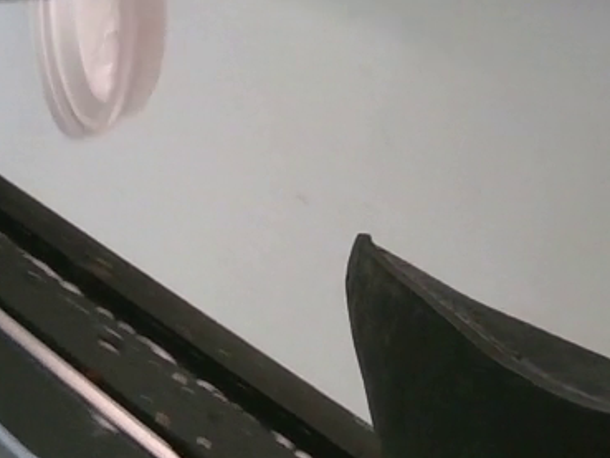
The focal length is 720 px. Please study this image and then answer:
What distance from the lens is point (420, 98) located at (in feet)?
1.23

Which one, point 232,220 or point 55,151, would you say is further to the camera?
point 55,151

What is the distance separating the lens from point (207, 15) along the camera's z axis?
16.21 inches

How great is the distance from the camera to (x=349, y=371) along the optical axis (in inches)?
15.51

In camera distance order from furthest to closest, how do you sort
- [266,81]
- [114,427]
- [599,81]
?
[114,427] > [266,81] > [599,81]

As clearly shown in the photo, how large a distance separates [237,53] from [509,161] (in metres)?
0.16

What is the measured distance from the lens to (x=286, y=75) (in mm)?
396

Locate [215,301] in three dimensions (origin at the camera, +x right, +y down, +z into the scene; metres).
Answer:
(-0.053, 0.042, 0.418)

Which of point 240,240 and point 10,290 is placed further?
point 10,290

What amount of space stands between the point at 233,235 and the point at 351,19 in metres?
0.14

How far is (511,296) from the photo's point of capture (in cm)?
36.5

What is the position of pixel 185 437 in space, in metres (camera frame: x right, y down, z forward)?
(-0.071, 0.123, 0.425)

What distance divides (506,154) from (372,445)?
0.532 ft

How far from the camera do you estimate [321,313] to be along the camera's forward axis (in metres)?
0.40

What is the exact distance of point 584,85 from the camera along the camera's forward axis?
34.9 cm

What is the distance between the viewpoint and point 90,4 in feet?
0.80

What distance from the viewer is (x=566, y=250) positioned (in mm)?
356

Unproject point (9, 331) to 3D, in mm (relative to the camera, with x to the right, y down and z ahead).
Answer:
(-203, 72, 469)

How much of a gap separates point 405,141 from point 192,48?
0.449 feet

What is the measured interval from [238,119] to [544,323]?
0.608 feet

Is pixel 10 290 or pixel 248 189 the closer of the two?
pixel 248 189

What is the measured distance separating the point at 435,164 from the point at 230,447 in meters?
0.19

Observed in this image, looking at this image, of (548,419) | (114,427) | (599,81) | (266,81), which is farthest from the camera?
(114,427)
